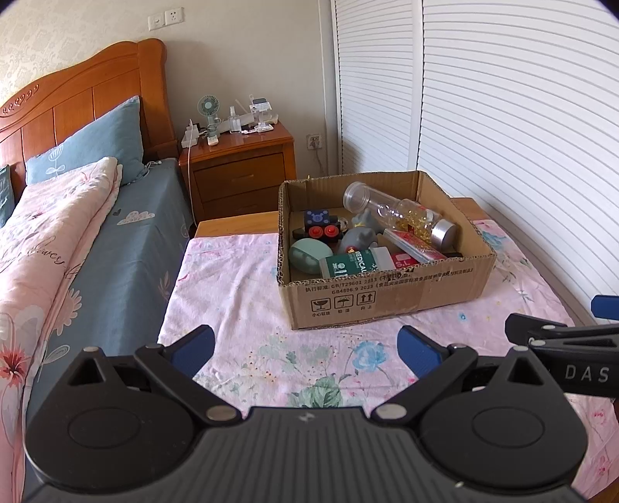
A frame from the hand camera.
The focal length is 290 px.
Is the spot at pixel (352, 390) less than 16 in away from where the picture was taken? (Y/N)
Answer:
Y.
Which is closer: the spot at pixel (340, 115), the spot at pixel (231, 249)?
Answer:
The spot at pixel (231, 249).
does the spot at pixel (106, 191) exceed 10 in in distance from the camera
(Y/N)
Answer:
Y.
distance from camera to the spot at pixel (346, 136)?
Answer:
55.6 in.
What distance is the spot at pixel (242, 70) from the camera at?
Answer:
46.5 in.
